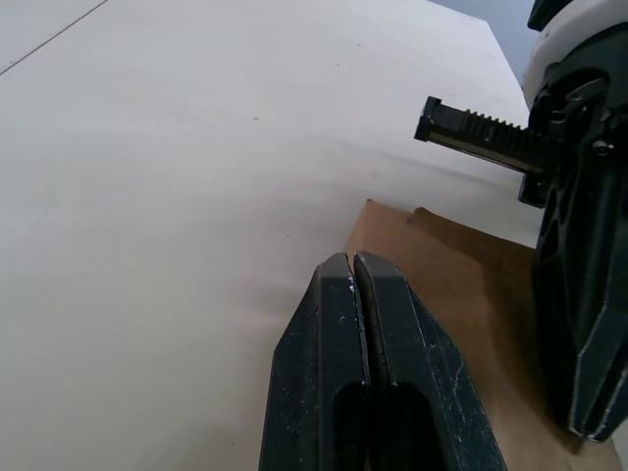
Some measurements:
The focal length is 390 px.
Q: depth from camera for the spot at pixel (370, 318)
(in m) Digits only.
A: 0.068
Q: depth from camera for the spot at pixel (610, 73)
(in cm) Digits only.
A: 9.7
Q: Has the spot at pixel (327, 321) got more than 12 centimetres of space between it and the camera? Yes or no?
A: No
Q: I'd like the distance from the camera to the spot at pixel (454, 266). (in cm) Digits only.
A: 11.8
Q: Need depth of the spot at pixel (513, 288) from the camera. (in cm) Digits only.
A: 11.2
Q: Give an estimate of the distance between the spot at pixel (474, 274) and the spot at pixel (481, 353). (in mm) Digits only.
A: 26
